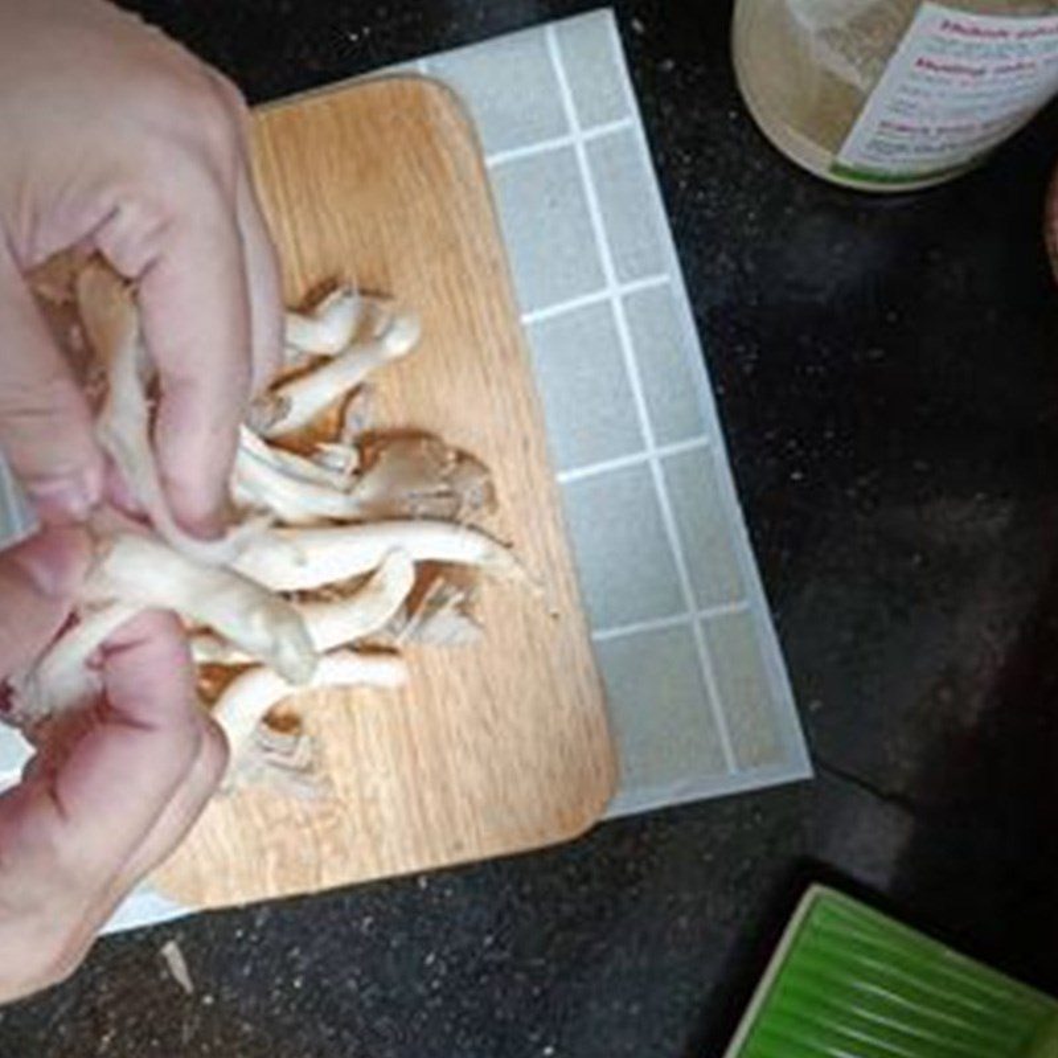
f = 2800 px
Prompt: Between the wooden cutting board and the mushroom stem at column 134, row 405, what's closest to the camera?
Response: The mushroom stem

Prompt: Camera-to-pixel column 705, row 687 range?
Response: 74.4 centimeters

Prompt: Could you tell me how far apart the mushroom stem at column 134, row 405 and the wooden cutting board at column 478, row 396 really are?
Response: 13.3 centimeters

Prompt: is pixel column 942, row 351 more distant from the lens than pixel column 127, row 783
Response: Yes

